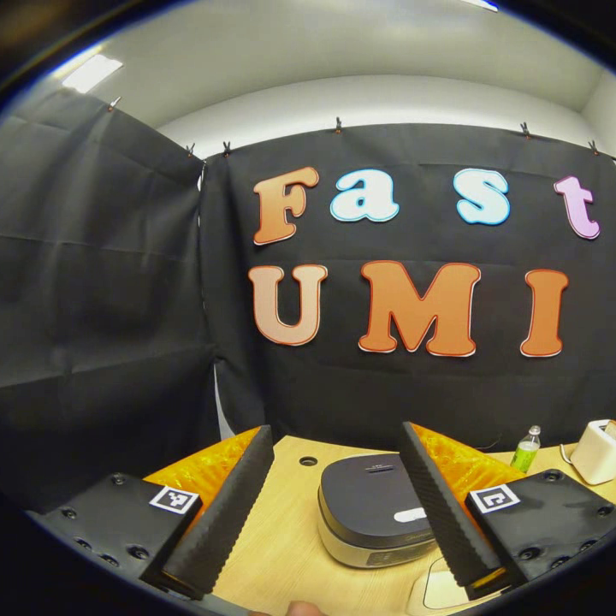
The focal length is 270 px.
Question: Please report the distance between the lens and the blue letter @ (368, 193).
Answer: That's 33 inches.

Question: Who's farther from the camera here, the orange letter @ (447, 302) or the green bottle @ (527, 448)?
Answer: The orange letter, I'd say.

